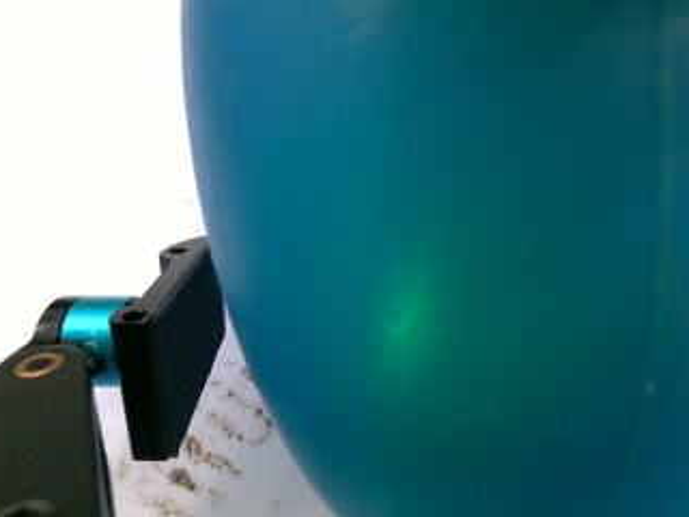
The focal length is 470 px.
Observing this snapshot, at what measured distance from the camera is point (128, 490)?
168 mm

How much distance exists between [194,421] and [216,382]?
1.6 cm

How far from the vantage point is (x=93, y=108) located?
221mm

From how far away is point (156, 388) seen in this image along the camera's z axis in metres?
0.087

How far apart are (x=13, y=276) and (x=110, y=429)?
80mm

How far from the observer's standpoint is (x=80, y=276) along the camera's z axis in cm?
19.3

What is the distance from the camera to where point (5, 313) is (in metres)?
0.187

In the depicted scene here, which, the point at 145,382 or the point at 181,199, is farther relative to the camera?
the point at 181,199

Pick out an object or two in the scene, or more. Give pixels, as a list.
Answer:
- bottle (470, 268)

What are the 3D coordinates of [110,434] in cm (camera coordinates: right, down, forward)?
(-8.9, 6.7, 17.3)

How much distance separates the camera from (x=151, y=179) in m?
0.210

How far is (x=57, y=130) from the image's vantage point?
0.709 feet

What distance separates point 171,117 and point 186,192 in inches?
1.66

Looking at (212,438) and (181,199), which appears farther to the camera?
(181,199)

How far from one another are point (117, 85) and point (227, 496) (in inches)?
7.71

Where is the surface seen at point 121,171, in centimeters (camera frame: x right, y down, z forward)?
(-10.3, -4.0, 21.1)

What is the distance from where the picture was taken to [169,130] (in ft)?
0.719
